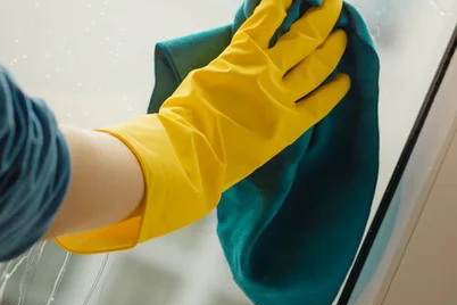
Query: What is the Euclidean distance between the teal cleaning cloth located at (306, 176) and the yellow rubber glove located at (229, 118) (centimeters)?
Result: roughly 13.7 cm
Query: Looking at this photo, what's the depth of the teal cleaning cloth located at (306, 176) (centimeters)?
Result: Roughly 92.5 cm from the viewpoint.
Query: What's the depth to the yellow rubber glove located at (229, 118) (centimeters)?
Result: That's 82.1 cm.
